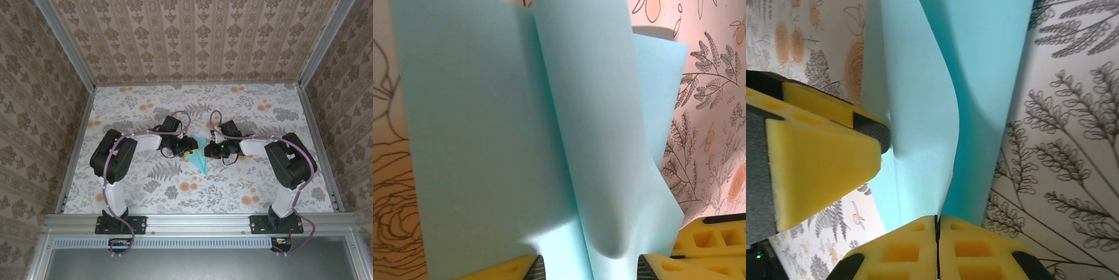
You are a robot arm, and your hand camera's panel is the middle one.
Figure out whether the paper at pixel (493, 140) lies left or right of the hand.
left
